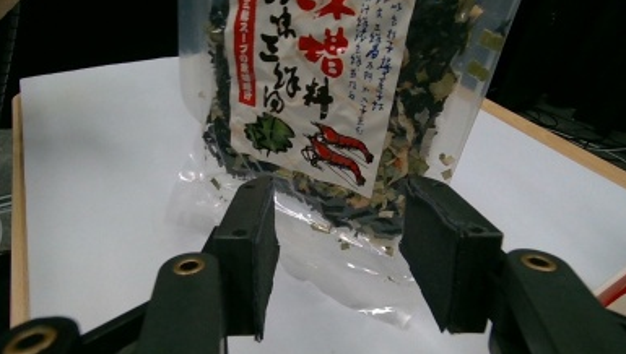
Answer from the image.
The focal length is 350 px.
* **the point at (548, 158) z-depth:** 15.4in.
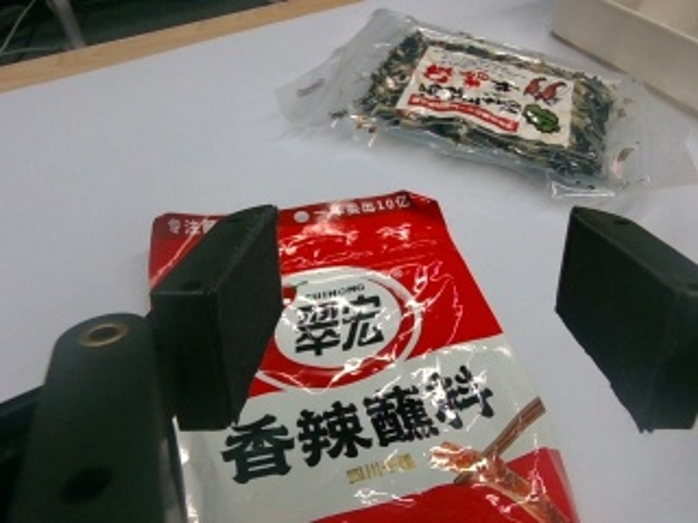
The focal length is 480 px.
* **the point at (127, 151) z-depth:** 12.1in.
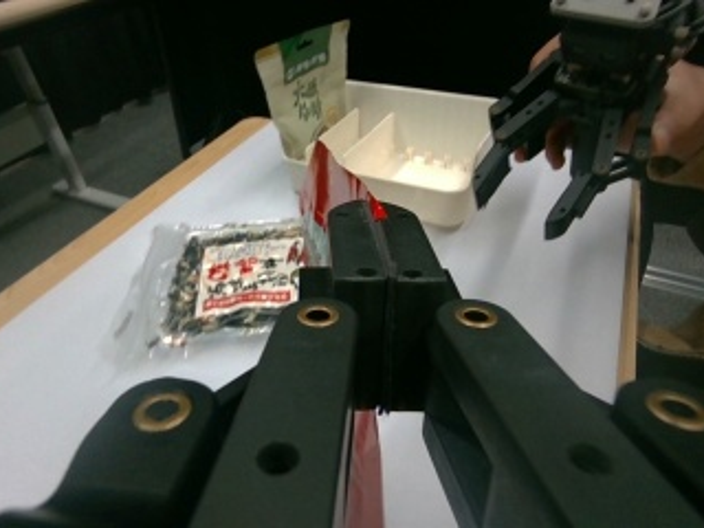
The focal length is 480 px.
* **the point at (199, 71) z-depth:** 60.9in.
